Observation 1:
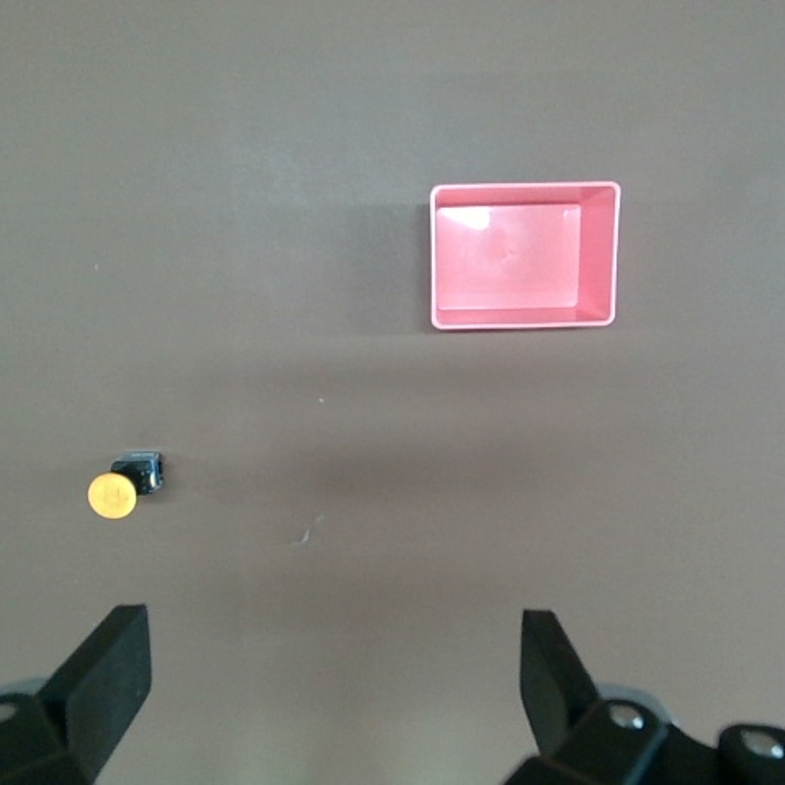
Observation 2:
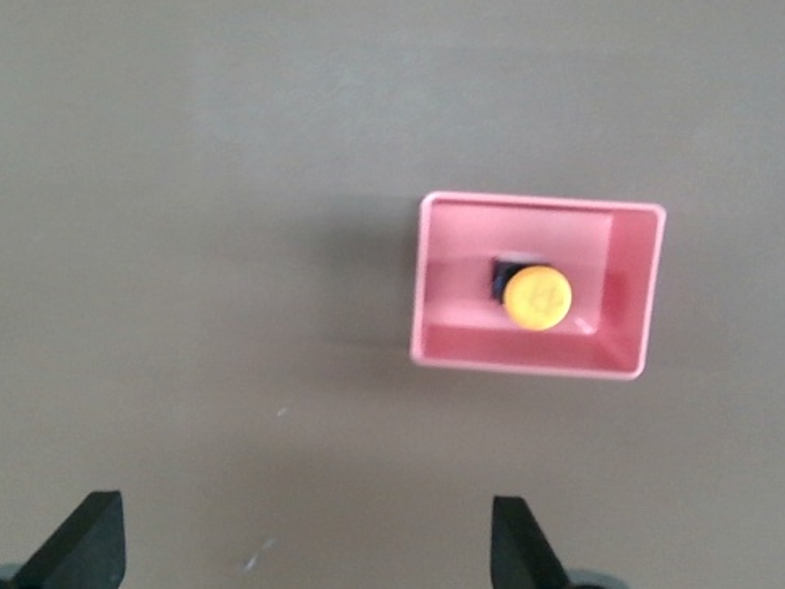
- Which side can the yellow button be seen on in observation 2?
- Right
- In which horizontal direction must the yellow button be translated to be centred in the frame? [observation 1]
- Right
